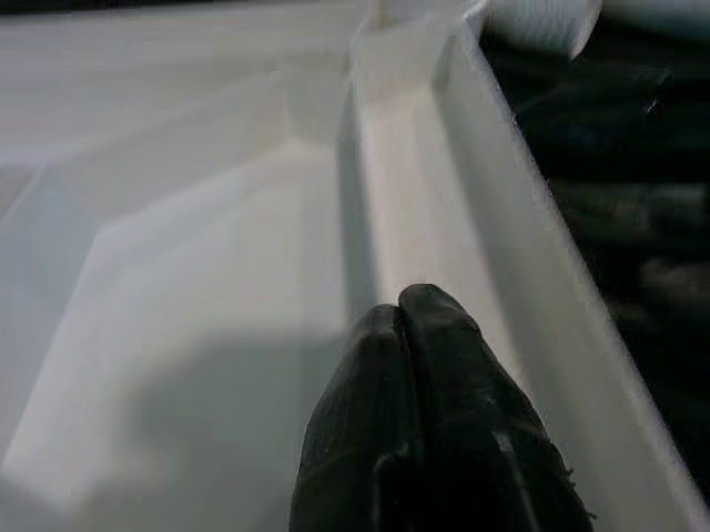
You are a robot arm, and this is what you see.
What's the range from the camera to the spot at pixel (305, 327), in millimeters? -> 126 millimetres.
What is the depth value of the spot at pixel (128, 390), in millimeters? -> 123 millimetres.
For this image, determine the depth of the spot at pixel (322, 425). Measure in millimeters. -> 61 millimetres.
